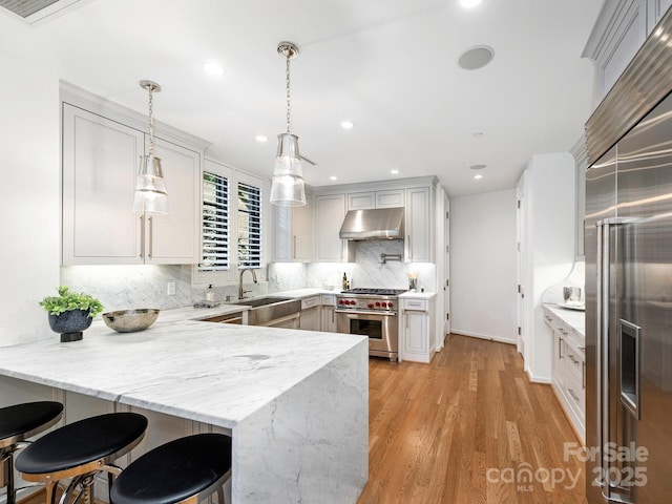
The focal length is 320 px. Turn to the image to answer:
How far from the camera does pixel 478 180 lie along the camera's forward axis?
4.93 m

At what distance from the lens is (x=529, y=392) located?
3.46 metres

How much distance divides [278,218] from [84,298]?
318 cm

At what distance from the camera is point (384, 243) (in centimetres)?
532

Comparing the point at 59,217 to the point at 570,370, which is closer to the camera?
the point at 59,217

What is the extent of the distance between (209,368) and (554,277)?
3719 mm

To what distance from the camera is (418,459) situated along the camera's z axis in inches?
91.8

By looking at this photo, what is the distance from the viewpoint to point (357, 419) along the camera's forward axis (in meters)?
1.84

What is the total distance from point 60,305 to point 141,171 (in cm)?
91

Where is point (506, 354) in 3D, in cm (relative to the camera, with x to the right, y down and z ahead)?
(257, 154, 489)

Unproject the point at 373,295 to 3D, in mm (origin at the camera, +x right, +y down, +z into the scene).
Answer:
(530, 620, 4617)

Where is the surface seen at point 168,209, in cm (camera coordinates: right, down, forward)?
(-148, -38, 287)

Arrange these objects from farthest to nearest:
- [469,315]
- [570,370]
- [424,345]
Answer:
1. [469,315]
2. [424,345]
3. [570,370]

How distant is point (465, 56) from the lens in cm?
188

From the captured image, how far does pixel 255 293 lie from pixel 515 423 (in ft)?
10.7

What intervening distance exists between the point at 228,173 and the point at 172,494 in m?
3.59

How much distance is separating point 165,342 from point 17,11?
1.89m

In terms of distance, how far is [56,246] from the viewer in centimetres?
199

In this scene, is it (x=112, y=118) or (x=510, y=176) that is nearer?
(x=112, y=118)

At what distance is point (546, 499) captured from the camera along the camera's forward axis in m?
1.93

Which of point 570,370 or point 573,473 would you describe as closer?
point 573,473

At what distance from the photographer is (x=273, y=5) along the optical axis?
152 cm

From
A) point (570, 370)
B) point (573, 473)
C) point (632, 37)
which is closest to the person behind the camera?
point (632, 37)
